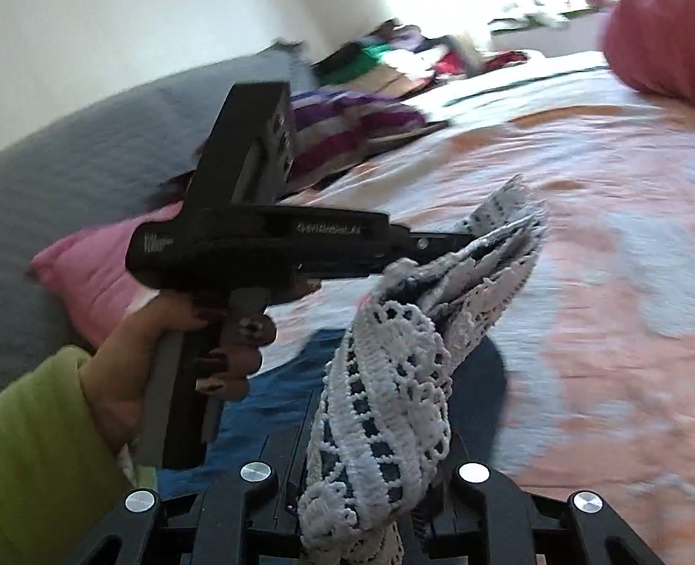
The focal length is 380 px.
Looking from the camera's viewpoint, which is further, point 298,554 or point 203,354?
point 203,354

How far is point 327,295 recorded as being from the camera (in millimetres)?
438

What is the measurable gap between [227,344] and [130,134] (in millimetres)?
1047

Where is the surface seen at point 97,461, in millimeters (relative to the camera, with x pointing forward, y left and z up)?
(154, 135, -92)

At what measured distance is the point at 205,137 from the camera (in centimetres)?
113.6

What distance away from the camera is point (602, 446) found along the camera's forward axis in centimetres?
14.5

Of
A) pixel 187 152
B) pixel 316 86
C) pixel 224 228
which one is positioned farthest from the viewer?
pixel 316 86

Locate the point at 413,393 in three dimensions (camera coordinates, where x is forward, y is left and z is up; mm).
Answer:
(80, -14, -24)

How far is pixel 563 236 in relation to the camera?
1.047ft

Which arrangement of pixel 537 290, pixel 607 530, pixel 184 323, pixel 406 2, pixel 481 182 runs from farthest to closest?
1. pixel 406 2
2. pixel 481 182
3. pixel 537 290
4. pixel 184 323
5. pixel 607 530

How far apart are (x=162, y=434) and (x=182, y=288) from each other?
0.072 metres

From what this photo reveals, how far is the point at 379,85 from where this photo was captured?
5.774 ft

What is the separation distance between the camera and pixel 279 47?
1.764 meters

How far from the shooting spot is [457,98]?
1.161 meters

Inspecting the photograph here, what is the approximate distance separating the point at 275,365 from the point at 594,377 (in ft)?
0.926

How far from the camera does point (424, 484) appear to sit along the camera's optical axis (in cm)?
7.1

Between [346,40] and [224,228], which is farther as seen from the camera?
[346,40]

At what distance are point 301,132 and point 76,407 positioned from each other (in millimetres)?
775

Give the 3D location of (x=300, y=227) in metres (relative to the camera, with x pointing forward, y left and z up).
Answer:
(0.138, 0.017, 0.020)

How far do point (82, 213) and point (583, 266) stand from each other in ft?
3.217

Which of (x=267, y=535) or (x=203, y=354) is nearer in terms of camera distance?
(x=267, y=535)

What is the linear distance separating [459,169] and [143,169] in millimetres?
834

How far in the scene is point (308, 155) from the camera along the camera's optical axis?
32.18 inches
